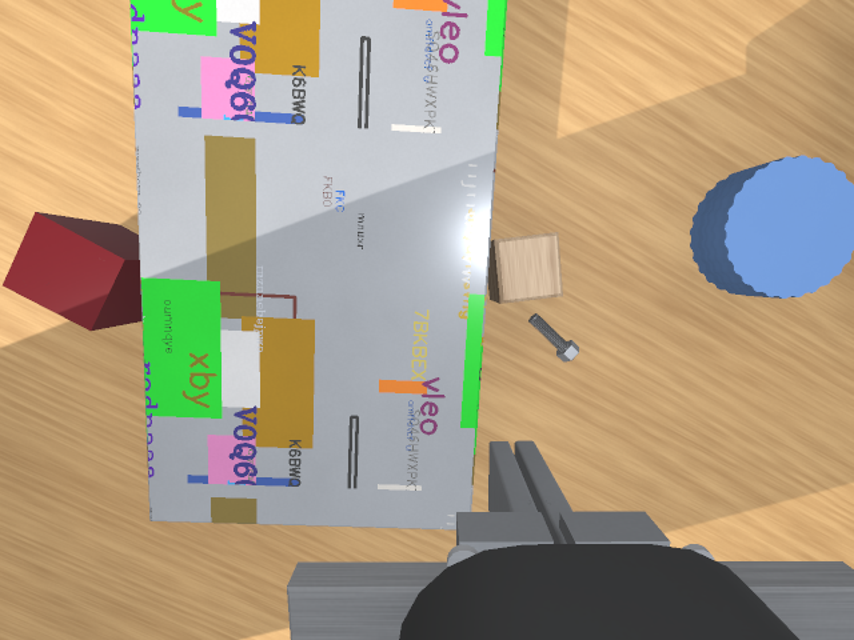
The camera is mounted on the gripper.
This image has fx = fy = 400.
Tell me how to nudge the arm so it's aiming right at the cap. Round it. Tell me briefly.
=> 10cm right and 7cm up to line up with the cap.
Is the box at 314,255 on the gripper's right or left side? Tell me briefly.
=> The box at 314,255? left.
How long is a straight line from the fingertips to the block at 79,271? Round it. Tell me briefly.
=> Estimated at 15cm.
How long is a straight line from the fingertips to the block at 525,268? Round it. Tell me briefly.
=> It measures 7cm.
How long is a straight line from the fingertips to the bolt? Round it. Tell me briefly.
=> roughly 7cm
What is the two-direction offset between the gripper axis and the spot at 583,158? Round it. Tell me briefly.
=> Approximately 4cm right and 10cm up.
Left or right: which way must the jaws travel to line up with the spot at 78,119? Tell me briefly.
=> Left, I think.
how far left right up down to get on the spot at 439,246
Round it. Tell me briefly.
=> Go 2cm left and 6cm up.
